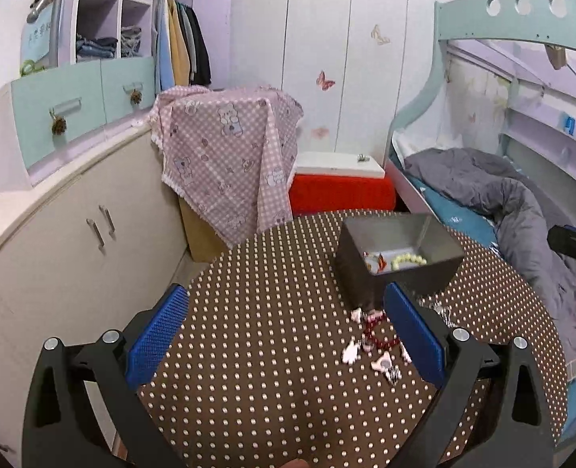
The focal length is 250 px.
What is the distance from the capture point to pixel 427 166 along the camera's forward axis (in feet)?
4.04

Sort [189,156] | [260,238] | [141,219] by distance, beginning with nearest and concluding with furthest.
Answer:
[260,238] < [141,219] < [189,156]

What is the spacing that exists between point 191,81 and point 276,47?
57.7cm

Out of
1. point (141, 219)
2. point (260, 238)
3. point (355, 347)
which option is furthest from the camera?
point (141, 219)

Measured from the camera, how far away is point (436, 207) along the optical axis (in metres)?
1.04

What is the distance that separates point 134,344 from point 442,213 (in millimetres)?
1206

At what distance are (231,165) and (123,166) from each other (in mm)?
420

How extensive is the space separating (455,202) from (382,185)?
480mm

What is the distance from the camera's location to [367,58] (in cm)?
122.5

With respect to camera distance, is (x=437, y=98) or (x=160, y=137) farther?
(x=437, y=98)

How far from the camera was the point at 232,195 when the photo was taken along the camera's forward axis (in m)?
0.99

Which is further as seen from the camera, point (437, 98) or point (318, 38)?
point (437, 98)

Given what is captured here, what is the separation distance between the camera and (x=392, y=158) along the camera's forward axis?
1509mm

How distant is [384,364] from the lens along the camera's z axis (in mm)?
206

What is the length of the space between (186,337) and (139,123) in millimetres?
875

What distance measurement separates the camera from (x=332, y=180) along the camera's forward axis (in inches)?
54.68

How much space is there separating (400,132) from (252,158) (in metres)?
1.16

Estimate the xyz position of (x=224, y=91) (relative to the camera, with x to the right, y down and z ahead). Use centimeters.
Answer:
(-32.0, -70.7, 105.5)

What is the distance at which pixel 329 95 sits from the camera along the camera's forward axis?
140.0 centimetres

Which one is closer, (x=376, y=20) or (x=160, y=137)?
(x=160, y=137)

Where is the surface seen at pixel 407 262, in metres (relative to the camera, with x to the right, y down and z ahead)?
(0.170, 0.043, 0.321)

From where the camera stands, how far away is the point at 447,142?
4.952 ft

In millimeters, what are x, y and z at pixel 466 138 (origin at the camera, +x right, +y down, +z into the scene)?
(1441, -728, 1479)
